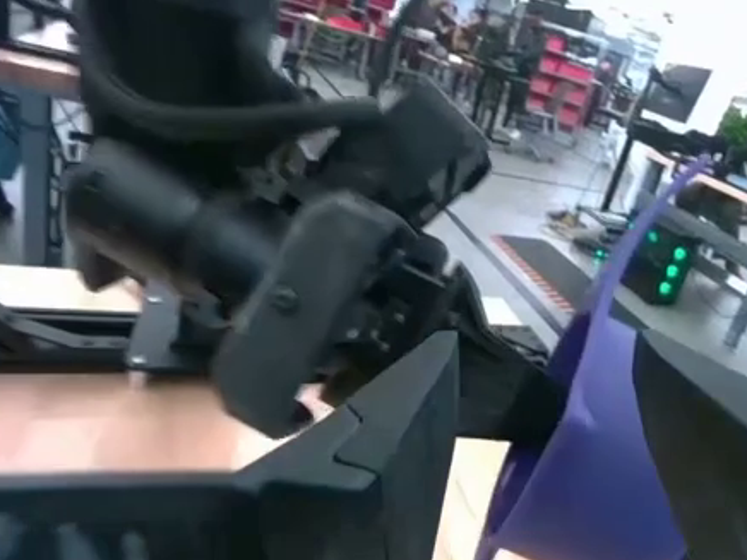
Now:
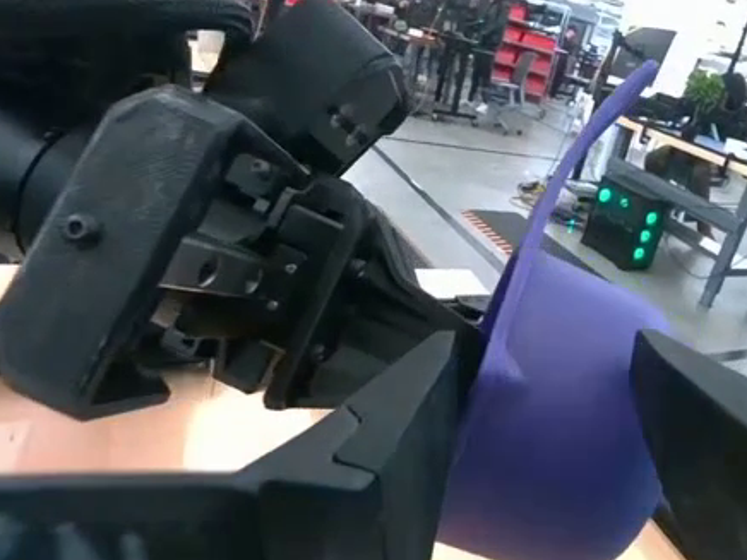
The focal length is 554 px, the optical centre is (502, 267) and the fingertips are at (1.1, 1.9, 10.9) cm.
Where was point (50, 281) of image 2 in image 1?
[263, 337]
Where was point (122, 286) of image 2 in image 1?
[312, 343]
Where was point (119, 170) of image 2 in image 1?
[313, 257]
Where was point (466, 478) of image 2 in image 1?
[538, 504]
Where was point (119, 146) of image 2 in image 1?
[313, 239]
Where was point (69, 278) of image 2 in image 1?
[276, 335]
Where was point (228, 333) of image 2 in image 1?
[343, 366]
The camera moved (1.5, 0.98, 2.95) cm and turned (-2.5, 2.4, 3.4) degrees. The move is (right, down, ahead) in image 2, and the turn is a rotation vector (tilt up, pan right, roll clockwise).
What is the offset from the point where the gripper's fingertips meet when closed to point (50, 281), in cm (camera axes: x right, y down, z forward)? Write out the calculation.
Match in image 1: (263, 337)
Lens distortion: small
Corrected for the turn = (263, 337) rotated by (2.5, -2.4, -3.4) degrees = (240, 329)
Shift in x = 240 − 50 = 190 px
Pixels from centre = 240 − 502 = -262 px
Depth = (focal length × move right − pixels from centre × move ahead) ÷ shift = (554 × 1.5 − (-262) × 2.95) ÷ 190 = (831 − (-772.9)) ÷ 190 = 1603.9 ÷ 190 = 8.4 cm
Right of the camera = (x − centre x) × depth ÷ focal length = (50 − 502) × 8.4 ÷ 554 = -6.9 cm
Down from the camera = (y − centre y) × depth ÷ focal length = (281 − 267) × 8.4 ÷ 554 = 0.2 cm
From the fingertips = (right, down, depth) − fingertips = (-6.9, 0.2, 8.4) − (1.1, 1.9, 10.9) = (-8.0, -1.7, -2.5) cm
Would the fingertips close on that exact spot? no
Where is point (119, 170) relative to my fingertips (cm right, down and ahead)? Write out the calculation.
Match in image 1: (313, 257)
Lens distortion: small
Corrected for the turn = (313, 257) rotated by (2.5, -2.4, -3.4) degrees = (285, 245)
Shift in x = 285 − 119 = 166 px
Pixels from centre = 285 − 502 = -217 px
Depth = (focal length × move right − pixels from centre × move ahead) ÷ shift = (554 × 1.5 − (-217) × 2.95) ÷ 166 = (831 − (-640.15)) ÷ 166 = 1471.15 ÷ 166 = 8.9 cm
Right of the camera = (x − centre x) × depth ÷ focal length = (119 − 502) × 8.9 ÷ 554 = -6.2 cm
Down from the camera = (y − centre y) × depth ÷ focal length = (170 − 267) × 8.9 ÷ 554 = -1.6 cm
From the fingertips = (right, down, depth) − fingertips = (-6.2, -1.6, 8.9) − (1.1, 1.9, 10.9) = (-7.3, -3.5, -2.0) cm
Would the fingertips close on that exact spot? no
